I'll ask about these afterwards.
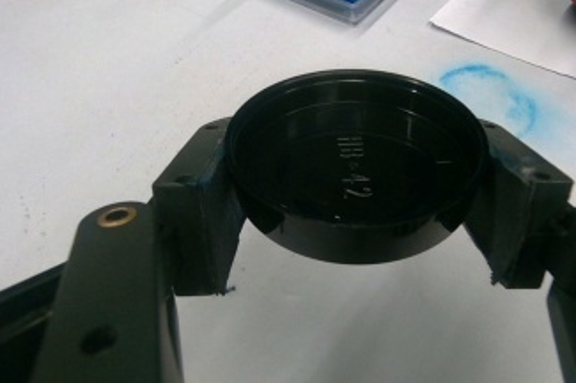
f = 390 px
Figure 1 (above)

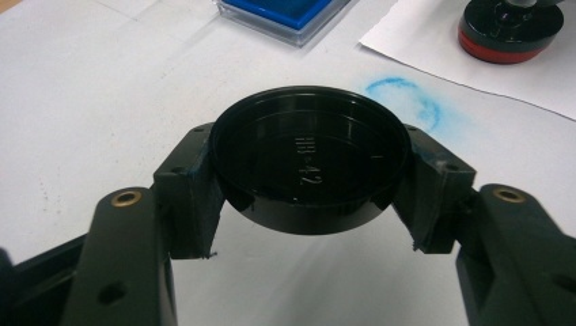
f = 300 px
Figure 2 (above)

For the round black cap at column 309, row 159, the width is 57 millimetres.
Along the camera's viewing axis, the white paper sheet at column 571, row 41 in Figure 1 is 189 millimetres out.
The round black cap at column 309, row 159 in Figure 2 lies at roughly 102 millimetres from the camera.
